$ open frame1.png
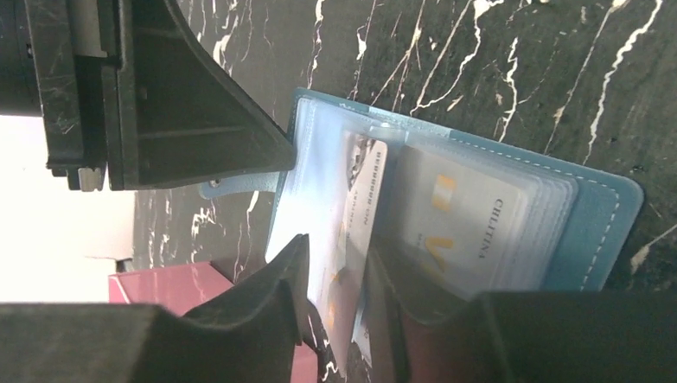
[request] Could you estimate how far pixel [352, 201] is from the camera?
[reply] 5.8 inches
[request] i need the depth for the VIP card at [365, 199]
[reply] 5.5 inches
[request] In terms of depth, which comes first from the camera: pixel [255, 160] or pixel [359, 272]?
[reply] pixel [359, 272]
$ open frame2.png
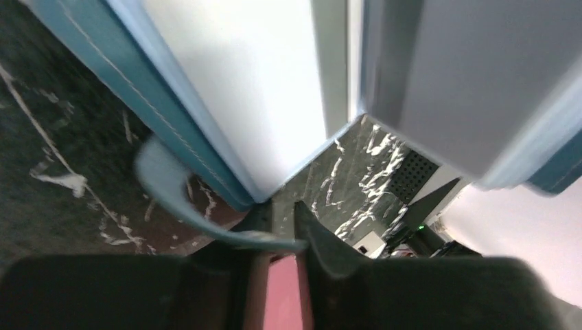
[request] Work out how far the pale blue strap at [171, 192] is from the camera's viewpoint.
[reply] 3.8 inches
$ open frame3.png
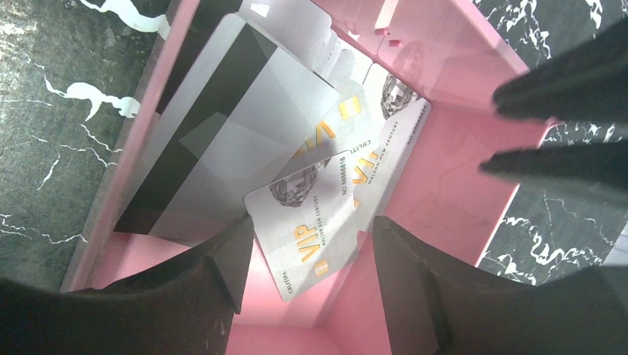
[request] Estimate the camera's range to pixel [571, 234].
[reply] 14.7 inches
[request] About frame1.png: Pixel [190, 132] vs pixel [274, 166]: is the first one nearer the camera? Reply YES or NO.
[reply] YES
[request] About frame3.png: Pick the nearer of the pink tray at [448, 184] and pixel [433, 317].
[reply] pixel [433, 317]
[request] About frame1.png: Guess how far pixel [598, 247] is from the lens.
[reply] 3.8 inches
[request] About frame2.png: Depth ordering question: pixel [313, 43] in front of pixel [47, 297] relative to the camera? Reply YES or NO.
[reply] NO
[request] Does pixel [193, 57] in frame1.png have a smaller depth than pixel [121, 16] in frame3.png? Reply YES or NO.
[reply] NO
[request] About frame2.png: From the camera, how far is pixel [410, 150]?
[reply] 9.5 inches
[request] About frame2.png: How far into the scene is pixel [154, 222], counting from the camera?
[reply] 4.3 inches
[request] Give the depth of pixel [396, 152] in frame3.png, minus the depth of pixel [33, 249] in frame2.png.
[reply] 4.0 inches
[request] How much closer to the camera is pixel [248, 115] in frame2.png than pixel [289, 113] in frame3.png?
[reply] 1.9 inches
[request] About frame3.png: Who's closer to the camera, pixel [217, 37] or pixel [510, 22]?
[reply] pixel [217, 37]
